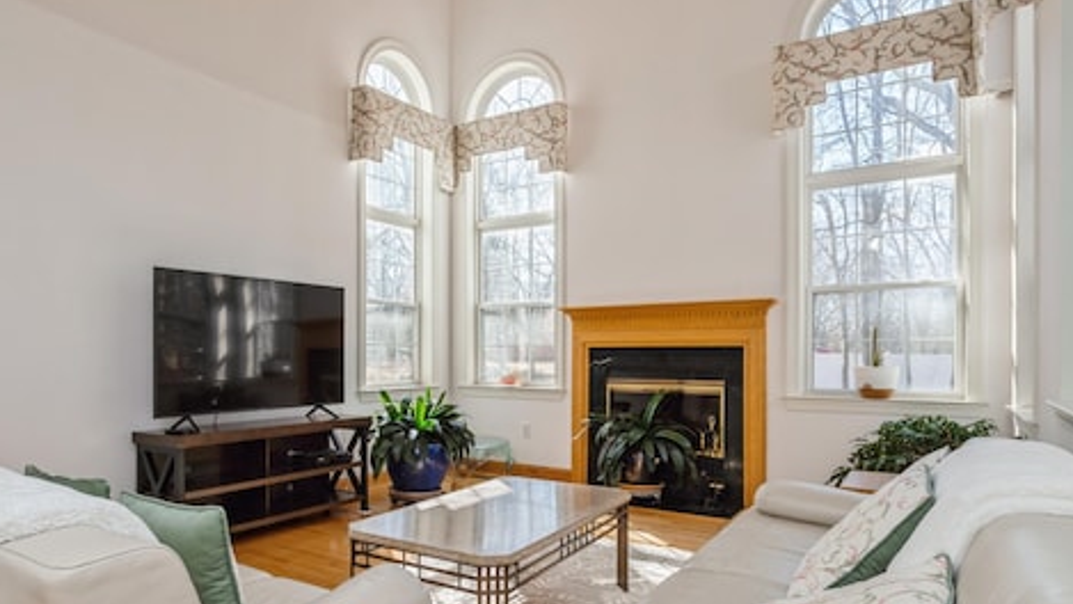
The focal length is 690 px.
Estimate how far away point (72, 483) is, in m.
1.88
